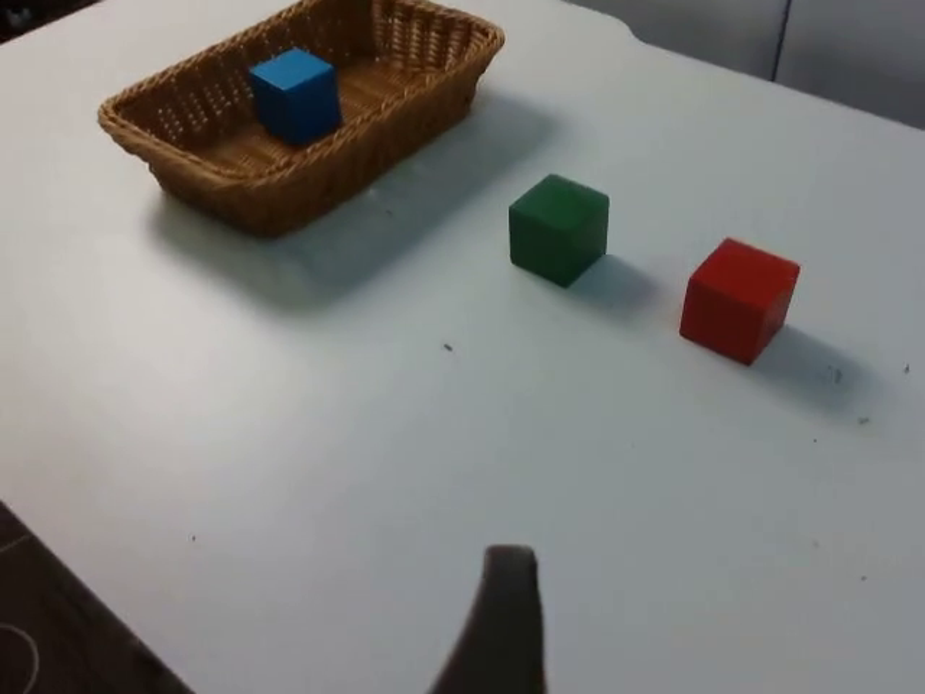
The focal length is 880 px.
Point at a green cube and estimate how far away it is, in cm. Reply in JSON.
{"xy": [560, 226], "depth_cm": 57.6}
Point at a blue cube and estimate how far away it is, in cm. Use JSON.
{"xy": [297, 97], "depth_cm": 69.6}
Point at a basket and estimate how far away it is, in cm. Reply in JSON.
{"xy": [276, 217], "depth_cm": 64.1}
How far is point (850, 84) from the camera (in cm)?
80.2
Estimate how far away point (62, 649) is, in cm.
126.9
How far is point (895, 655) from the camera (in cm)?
41.8
